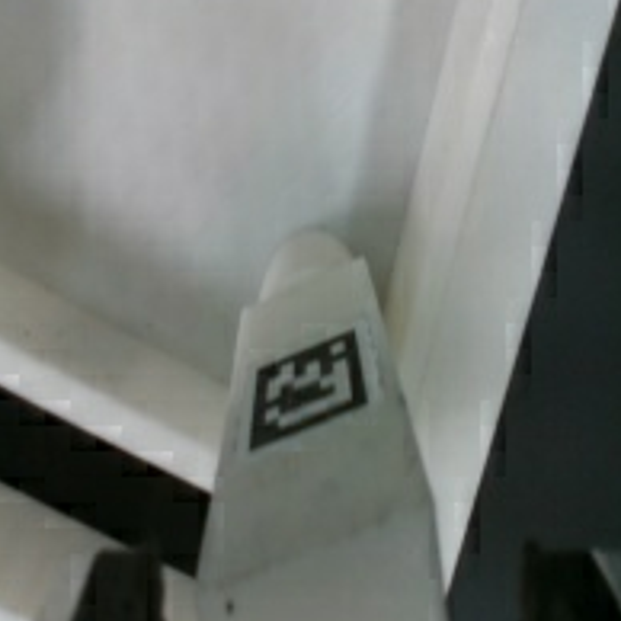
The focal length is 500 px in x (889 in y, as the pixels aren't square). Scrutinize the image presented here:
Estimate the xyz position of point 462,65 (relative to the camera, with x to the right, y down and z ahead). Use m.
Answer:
(0.037, -0.034, 0.125)

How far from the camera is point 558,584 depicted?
0.261 ft

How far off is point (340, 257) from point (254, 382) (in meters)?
0.053

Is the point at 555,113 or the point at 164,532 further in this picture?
the point at 164,532

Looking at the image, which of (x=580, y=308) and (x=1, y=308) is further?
(x=580, y=308)

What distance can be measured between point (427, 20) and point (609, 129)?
2.22 inches

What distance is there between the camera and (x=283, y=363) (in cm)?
9.9

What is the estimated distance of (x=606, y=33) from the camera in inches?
4.54

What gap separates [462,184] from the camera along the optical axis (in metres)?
0.120

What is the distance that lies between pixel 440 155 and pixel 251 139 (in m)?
0.052

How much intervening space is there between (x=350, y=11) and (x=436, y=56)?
2.5 cm

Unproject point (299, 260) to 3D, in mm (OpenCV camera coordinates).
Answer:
(-3, -8, 140)

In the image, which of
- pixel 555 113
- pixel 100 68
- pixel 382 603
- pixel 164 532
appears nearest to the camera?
pixel 382 603

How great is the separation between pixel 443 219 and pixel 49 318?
0.107 metres

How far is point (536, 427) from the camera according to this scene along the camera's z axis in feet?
0.532

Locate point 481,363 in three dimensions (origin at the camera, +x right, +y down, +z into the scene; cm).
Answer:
(4.3, 0.8, 12.8)

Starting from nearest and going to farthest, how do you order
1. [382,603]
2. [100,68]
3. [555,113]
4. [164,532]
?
[382,603]
[555,113]
[100,68]
[164,532]

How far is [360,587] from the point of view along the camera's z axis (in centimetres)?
6.3

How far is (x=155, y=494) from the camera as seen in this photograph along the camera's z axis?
0.539ft

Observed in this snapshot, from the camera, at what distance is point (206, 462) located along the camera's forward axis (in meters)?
0.133

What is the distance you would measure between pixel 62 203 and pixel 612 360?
0.550ft

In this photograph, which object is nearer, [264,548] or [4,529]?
[264,548]

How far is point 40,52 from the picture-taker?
0.137m
